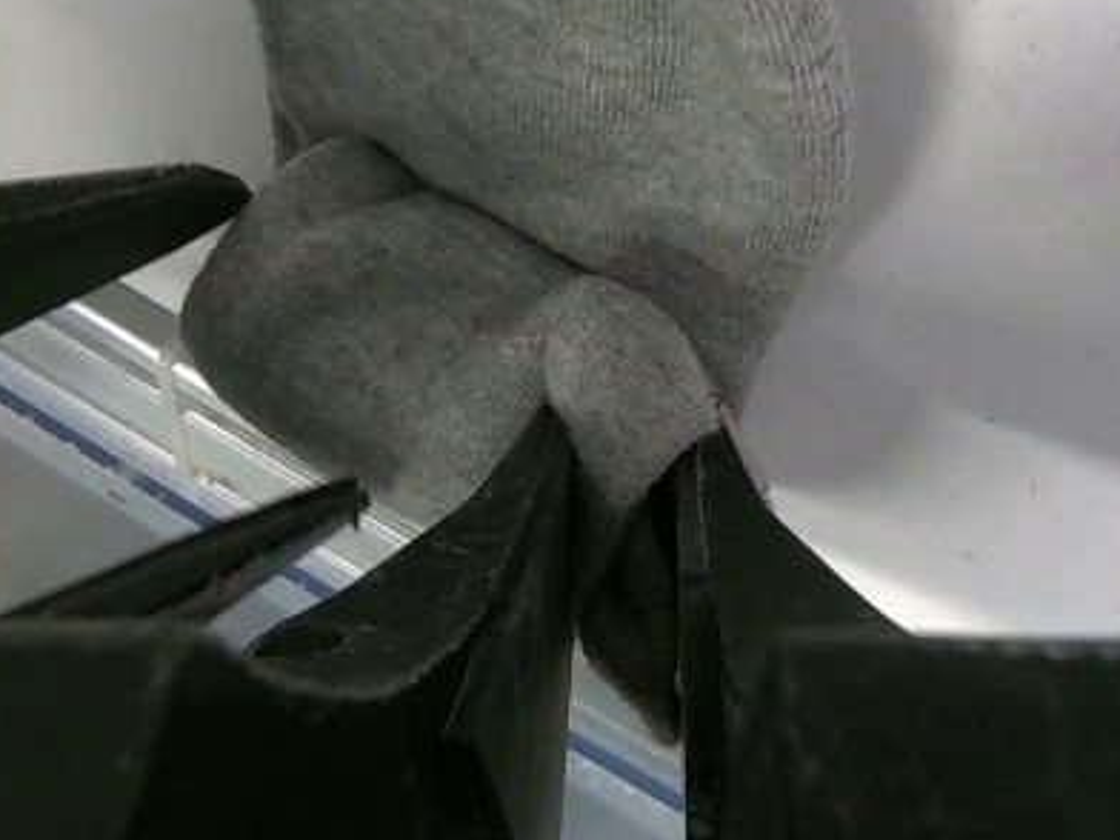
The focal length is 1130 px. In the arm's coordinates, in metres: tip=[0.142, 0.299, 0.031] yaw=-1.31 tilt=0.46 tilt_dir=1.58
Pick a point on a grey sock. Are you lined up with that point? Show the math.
Grey sock: at (552, 44)
Where the gripper would land: (706, 318)
Error right in the picture: about -0.015 m
Error up in the picture: about 0.049 m
Picture right, in the arm's axes = (cos(yaw), sin(yaw)) = (cos(-1.31), sin(-1.31)) = (0.258, -0.966)
Picture up, in the arm's axes = (-sin(yaw), cos(yaw)) = (0.966, 0.258)
Move = error right * picture right + error up * picture up = -0.015 * (0.258, -0.966) + 0.049 * (0.966, 0.258) = (0.043, 0.027) m
Goal = tip + move = (0.142, 0.299) + (0.043, 0.027) = (0.185, 0.326) m
Distance to move = sqrt(0.043^2 + 0.027^2) = 0.051 m
Lined up (within 0.02 m)? 0.051 >= 0.02, so no
